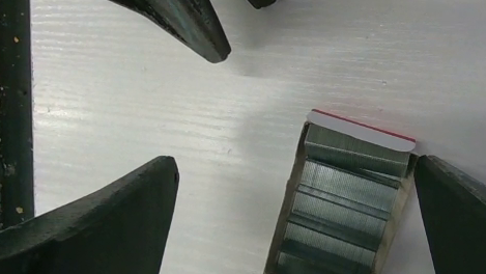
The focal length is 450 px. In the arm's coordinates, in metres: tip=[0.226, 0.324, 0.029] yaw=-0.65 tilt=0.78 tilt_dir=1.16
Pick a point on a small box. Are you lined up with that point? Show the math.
Small box: at (348, 185)
Going straight down, the gripper lands at: (305, 153)
Offset right in the image: about 0.015 m
Offset up in the image: about -0.012 m
Image right, in the arm's axes = (cos(yaw), sin(yaw)) = (cos(-0.65), sin(-0.65)) = (0.796, -0.605)
Image up, in the arm's axes = (-sin(yaw), cos(yaw)) = (0.605, 0.796)
Move = offset right * image right + offset up * image up = 0.015 * (0.796, -0.605) + (-0.012) * (0.605, 0.796) = (0.005, -0.019) m
Goal = tip + move = (0.226, 0.324) + (0.005, -0.019) = (0.231, 0.305) m
Distance to move = sqrt(0.005^2 + (-0.019)^2) = 0.01965 m
Lined up (within 0.02 m)? 0.01965 < 0.02, so yes
